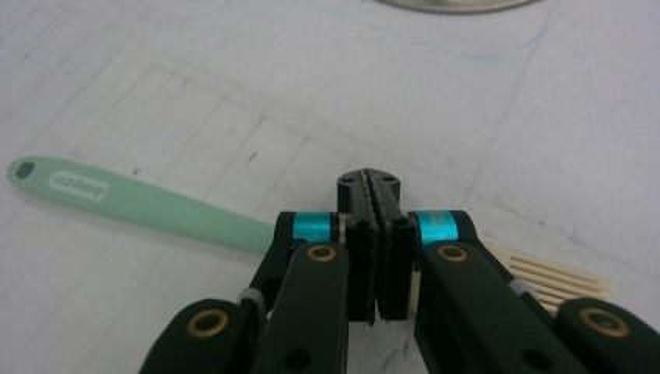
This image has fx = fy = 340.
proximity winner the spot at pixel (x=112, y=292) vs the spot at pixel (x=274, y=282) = The spot at pixel (x=274, y=282).
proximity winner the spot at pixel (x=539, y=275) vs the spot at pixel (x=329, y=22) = The spot at pixel (x=539, y=275).
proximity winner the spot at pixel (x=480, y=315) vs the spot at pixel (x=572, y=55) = The spot at pixel (x=480, y=315).
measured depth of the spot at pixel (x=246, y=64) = 14.0 centimeters.
